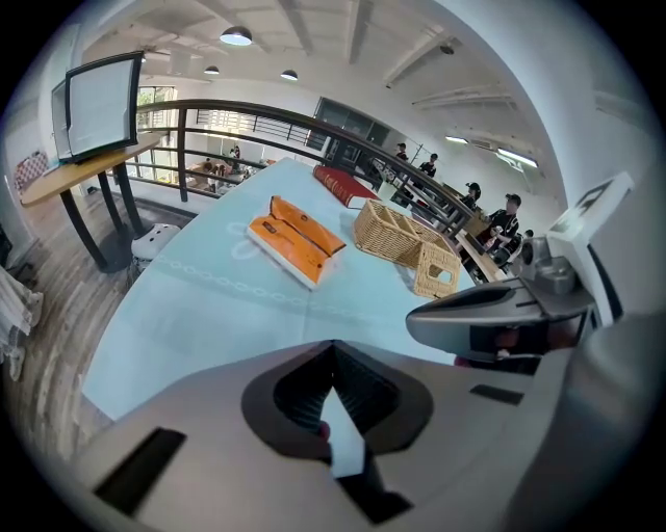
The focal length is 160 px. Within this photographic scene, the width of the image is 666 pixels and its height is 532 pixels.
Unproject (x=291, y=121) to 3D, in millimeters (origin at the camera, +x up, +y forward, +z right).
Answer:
(897, 756, -249)

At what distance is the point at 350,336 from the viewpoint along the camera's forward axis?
0.22 meters

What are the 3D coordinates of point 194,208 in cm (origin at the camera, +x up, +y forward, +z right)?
(50.9, 109.5, -123.7)

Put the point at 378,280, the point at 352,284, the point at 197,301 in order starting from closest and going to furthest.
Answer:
the point at 197,301
the point at 352,284
the point at 378,280

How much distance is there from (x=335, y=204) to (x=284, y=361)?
0.50m

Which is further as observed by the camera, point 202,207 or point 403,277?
point 202,207

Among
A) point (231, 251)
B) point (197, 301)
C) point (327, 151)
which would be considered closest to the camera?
point (197, 301)

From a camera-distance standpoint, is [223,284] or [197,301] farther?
[223,284]

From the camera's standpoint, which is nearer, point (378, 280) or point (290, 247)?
point (290, 247)

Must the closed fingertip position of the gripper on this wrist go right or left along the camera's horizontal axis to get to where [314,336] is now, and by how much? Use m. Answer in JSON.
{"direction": "left", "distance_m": 0.031}

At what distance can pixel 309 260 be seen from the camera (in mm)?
231

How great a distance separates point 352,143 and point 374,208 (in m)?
0.77

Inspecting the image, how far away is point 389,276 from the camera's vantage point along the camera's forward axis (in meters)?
0.35

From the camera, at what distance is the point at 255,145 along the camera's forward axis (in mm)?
3580

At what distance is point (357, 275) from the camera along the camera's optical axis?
0.31 metres

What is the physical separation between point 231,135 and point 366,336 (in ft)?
4.63

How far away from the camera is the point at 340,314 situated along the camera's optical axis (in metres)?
0.24

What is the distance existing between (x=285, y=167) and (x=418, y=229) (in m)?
0.57

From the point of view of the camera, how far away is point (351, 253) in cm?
35.1

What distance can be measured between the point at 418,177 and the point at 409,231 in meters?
0.92

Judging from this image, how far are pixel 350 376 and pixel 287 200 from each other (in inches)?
16.83

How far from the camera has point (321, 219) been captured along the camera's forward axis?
40.0cm

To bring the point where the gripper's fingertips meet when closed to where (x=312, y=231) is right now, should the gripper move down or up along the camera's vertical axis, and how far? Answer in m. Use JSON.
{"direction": "up", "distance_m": 0.104}

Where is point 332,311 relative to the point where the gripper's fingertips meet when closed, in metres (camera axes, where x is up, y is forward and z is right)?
(-0.018, 0.124, -0.007)

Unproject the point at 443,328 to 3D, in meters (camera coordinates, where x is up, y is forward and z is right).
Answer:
(-0.046, 0.093, 0.079)

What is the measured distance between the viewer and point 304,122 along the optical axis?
76.0 cm

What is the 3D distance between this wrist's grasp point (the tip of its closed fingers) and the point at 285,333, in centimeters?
10.7
